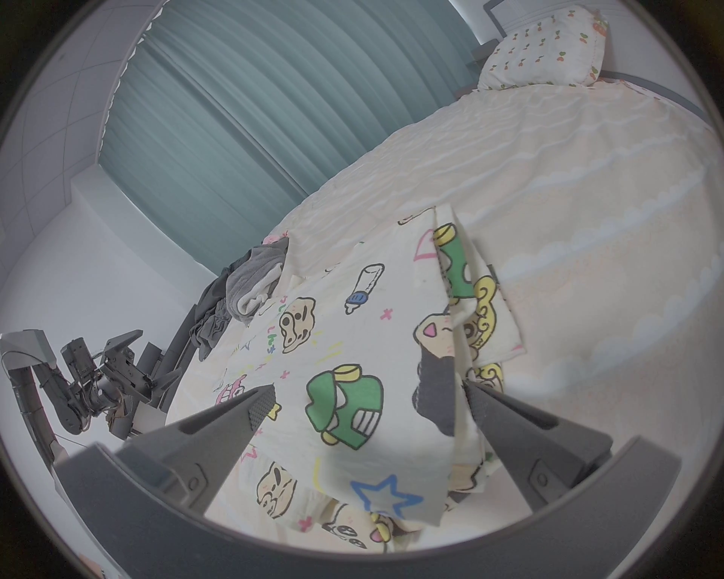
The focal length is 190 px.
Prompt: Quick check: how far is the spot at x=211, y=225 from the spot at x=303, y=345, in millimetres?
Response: 2211

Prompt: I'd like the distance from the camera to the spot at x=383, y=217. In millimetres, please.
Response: 277

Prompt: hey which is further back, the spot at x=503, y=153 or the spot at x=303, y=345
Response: spot at x=503, y=153

